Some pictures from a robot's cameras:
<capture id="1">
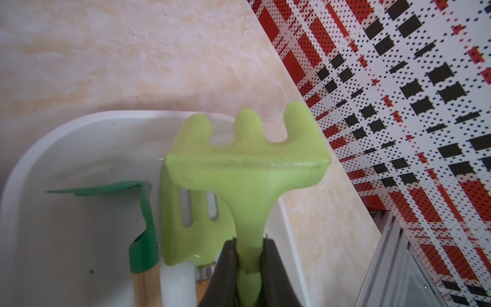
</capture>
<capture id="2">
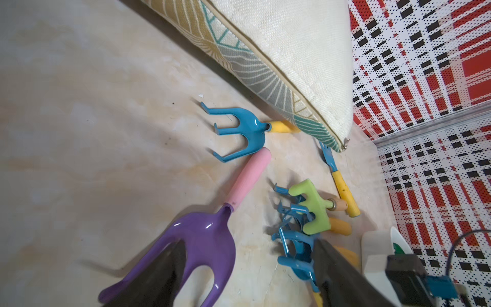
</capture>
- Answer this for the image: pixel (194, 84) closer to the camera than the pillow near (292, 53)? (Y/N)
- N.
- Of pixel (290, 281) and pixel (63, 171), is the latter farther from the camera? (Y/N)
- N.
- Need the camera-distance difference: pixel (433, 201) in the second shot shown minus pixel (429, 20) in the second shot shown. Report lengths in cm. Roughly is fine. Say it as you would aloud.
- Eighteen centimetres.
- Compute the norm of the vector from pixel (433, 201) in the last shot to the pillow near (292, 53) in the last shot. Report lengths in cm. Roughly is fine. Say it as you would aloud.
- Eighty-three centimetres.
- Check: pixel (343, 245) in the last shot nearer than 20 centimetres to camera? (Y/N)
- N.
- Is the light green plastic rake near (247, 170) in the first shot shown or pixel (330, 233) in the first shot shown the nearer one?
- The light green plastic rake near (247, 170) in the first shot shown.
